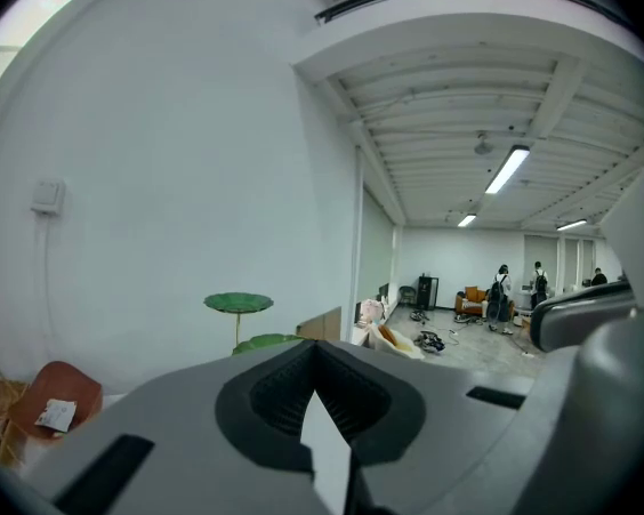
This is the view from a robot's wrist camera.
- pixel column 379, row 227 distance to camera: 334.0 centimeters
- Euclidean distance pixel column 157, row 215 to the stand near column 239, row 303: 37.7 centimeters
- greater camera distance (pixel column 208, row 283, the stand near column 239, row 303): pixel column 208, row 283
- larger camera distance pixel column 411, row 332 or pixel column 172, row 319: pixel column 411, row 332
- more distant: pixel column 412, row 331 or pixel column 268, row 179: pixel column 412, row 331
- pixel column 157, row 215 camera depth: 38.9 centimeters
